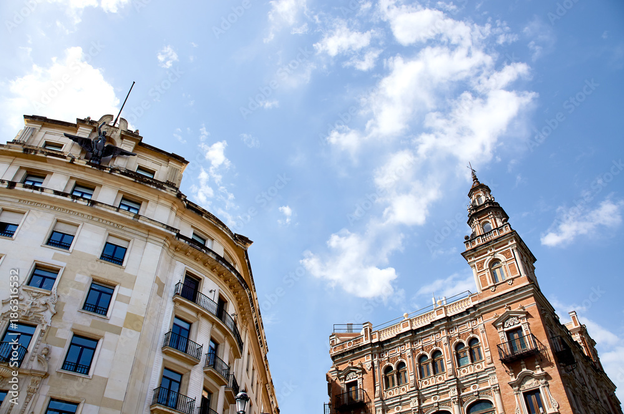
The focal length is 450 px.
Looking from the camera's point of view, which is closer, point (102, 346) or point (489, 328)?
point (102, 346)

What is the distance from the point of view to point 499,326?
109ft

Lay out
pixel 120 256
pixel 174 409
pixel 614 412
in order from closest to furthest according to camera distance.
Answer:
1. pixel 174 409
2. pixel 120 256
3. pixel 614 412

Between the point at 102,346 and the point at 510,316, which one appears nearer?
the point at 102,346

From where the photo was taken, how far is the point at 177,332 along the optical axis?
27797 millimetres

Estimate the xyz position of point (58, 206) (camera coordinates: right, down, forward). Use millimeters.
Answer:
(-16027, -59, 28625)

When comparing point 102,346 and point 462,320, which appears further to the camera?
point 462,320

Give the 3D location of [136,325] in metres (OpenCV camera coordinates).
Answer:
(-9.99, 6.76, 25.70)

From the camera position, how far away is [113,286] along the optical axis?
87.9 ft

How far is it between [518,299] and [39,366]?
31001 millimetres

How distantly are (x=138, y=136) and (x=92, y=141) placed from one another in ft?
10.9

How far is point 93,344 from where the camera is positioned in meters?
24.1

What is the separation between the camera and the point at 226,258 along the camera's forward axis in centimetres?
3569

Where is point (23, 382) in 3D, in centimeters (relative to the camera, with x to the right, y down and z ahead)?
(-1347, 820, 2109)

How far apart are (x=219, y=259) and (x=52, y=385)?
13.3m

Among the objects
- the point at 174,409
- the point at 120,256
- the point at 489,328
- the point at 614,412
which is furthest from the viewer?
the point at 614,412

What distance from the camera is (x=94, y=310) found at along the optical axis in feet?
82.8

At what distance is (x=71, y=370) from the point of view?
2255 cm

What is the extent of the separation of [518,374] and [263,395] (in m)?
25.8

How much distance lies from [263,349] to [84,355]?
24.1m

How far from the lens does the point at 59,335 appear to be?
76.6 ft

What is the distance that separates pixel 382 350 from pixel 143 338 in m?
20.9

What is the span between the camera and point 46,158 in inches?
1205
